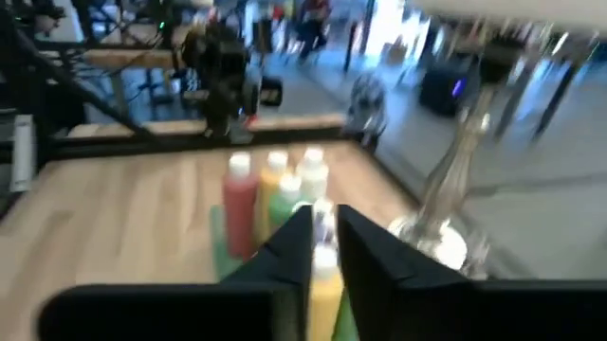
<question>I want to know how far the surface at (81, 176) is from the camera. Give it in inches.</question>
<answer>24.5 inches</answer>
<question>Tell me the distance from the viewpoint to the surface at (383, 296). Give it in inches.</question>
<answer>2.5 inches</answer>
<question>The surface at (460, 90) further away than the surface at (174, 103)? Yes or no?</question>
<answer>Yes</answer>
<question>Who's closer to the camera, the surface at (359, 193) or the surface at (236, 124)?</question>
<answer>The surface at (359, 193)</answer>
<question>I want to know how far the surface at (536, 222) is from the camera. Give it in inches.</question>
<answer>81.5 inches</answer>
